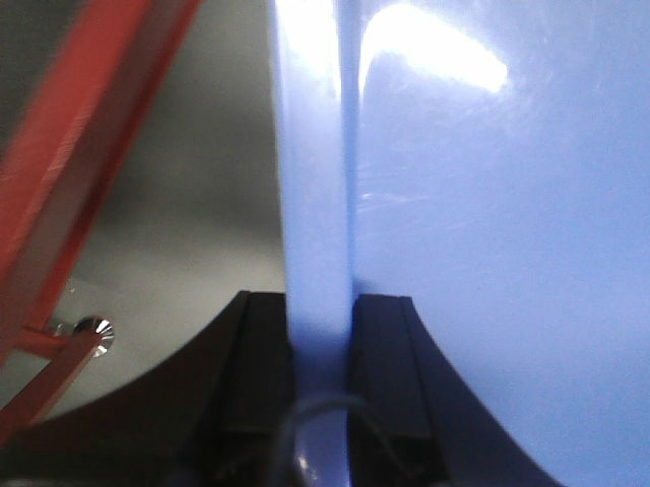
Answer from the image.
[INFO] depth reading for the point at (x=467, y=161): 0.133 meters
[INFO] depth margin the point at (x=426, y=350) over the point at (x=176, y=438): 0.030 meters
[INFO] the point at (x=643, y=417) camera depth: 0.161 meters
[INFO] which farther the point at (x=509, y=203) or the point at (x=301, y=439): the point at (x=509, y=203)
